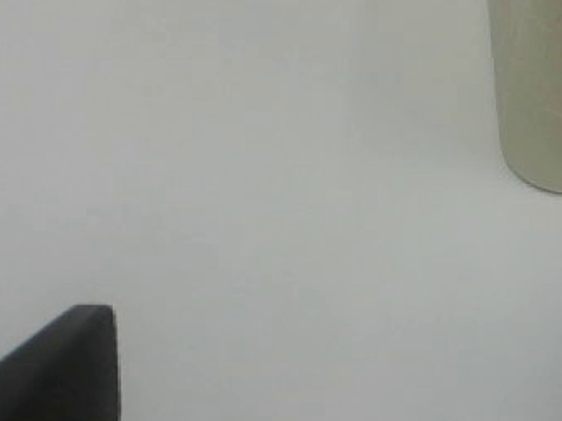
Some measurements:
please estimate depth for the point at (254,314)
~15.9 inches.
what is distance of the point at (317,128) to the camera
~18.6 inches.
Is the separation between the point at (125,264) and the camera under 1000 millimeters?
Yes.
